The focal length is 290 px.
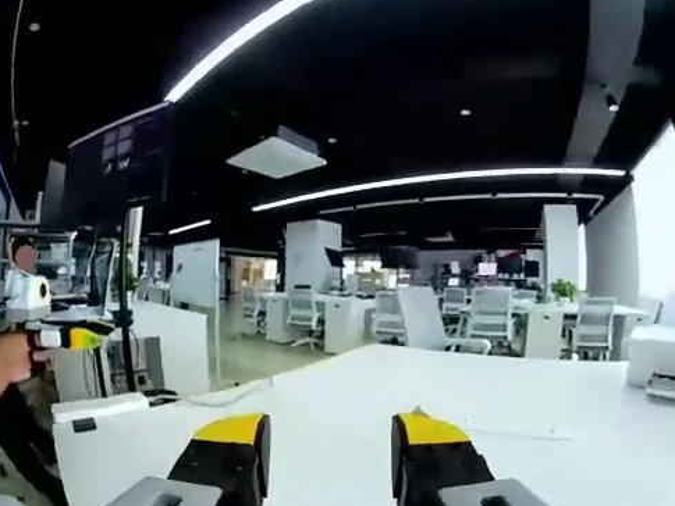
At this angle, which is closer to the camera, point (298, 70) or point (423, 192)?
point (298, 70)

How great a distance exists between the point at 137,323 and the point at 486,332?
122.24 inches

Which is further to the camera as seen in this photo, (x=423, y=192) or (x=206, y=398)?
(x=423, y=192)

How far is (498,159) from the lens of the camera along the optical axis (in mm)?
3520

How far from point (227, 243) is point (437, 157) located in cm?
362.6

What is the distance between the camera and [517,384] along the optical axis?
63.2cm

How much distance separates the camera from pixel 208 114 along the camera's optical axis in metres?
2.719

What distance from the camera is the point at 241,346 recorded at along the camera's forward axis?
399.8cm

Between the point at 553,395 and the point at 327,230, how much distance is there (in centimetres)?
469.6

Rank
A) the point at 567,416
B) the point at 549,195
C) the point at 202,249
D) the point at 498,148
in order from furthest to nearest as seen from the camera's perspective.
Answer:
1. the point at 549,195
2. the point at 498,148
3. the point at 202,249
4. the point at 567,416

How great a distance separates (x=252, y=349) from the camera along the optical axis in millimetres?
3885

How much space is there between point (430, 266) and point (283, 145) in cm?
349.9

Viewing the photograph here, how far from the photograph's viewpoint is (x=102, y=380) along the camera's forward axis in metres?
1.097

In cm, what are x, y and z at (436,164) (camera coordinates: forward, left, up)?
(401.9, -144.3, 132.2)

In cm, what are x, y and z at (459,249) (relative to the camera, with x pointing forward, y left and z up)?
(508.9, -225.3, 10.1)

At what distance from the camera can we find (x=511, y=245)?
483.2 centimetres

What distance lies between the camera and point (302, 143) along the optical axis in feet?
10.619

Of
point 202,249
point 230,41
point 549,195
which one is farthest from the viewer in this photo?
point 549,195

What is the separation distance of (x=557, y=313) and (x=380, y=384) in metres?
2.682

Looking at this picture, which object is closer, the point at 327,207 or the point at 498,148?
the point at 498,148

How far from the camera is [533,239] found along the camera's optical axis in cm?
479.8

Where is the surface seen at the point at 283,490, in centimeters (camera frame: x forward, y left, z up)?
(27.6, 6.8, -29.7)

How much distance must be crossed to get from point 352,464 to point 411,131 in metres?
3.439
